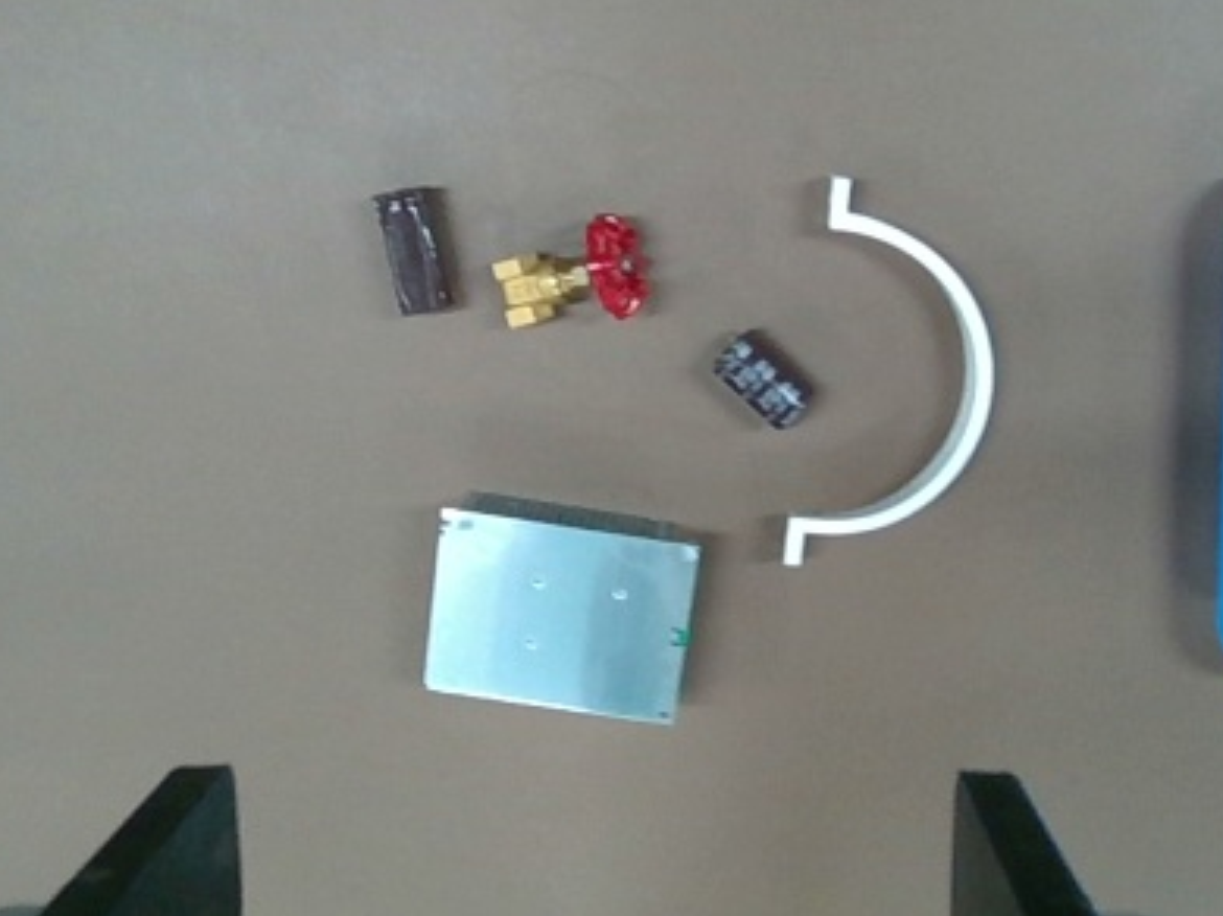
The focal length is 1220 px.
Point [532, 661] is 38 mm above the tabletop.
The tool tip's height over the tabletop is 474 mm.
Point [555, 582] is 38 mm above the tabletop.
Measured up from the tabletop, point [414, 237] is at 18 mm.
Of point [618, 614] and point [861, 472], point [861, 472] is lower.
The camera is 625 mm above the tabletop.
